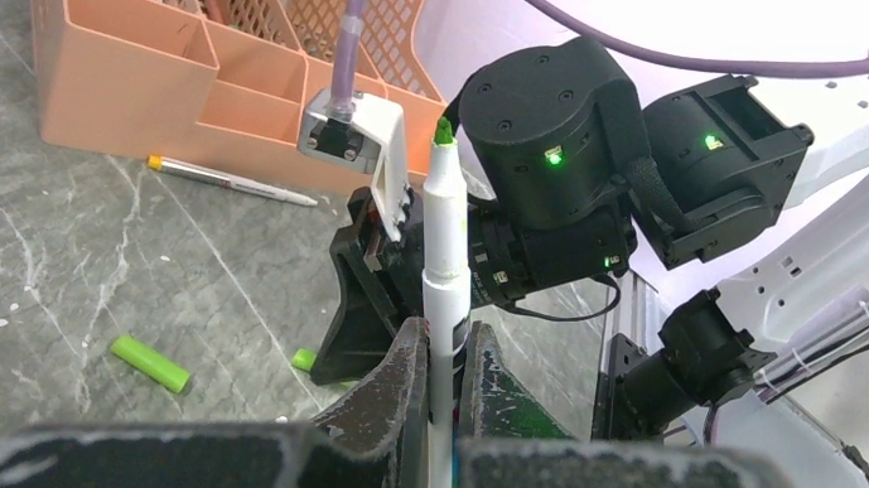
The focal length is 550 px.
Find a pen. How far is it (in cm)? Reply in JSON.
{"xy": [159, 163], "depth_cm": 38.6}
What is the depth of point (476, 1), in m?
0.687
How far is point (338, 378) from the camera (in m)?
0.343
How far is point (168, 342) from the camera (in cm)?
31.1
